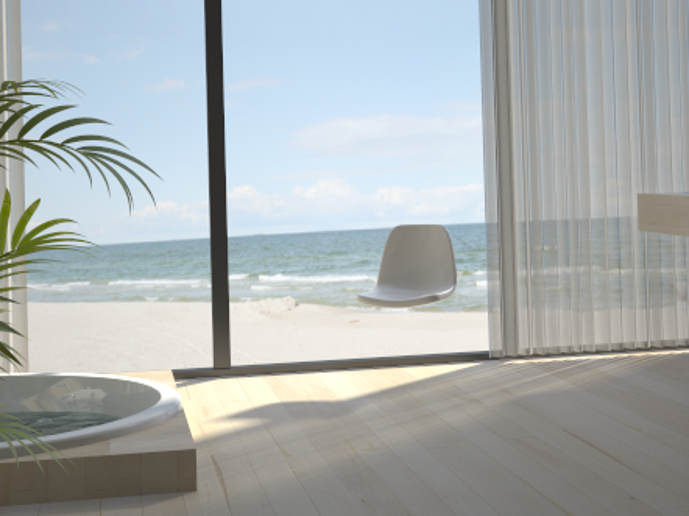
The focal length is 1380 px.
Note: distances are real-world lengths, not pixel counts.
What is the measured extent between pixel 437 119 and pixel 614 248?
10238 millimetres

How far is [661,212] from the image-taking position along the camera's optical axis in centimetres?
620

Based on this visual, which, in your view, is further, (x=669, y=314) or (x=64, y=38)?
(x=64, y=38)

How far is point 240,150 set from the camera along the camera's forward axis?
16.6 m

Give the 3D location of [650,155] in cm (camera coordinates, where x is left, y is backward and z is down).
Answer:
(-148, -658, -49)

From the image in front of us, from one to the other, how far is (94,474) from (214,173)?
7.90 ft

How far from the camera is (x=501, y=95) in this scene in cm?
645

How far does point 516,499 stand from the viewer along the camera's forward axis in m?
3.95

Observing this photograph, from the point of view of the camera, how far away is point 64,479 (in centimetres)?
414

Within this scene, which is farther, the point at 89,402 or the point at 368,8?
the point at 368,8

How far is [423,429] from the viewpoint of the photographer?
5.01 metres

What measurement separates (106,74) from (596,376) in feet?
37.0

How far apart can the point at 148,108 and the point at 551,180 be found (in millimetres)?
10549

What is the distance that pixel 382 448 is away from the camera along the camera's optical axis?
4714mm

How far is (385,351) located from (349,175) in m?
2.18

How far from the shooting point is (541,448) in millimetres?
4615

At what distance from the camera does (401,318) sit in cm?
1685

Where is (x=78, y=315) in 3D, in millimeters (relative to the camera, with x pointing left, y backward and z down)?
(3082, -16355, 653)

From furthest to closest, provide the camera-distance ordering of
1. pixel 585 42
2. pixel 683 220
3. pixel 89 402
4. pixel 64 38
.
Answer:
1. pixel 64 38
2. pixel 585 42
3. pixel 683 220
4. pixel 89 402

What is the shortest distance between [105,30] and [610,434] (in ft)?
40.9

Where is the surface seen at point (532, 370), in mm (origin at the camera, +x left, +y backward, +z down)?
(-850, -6271, 503)

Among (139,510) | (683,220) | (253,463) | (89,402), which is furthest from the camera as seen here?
(683,220)
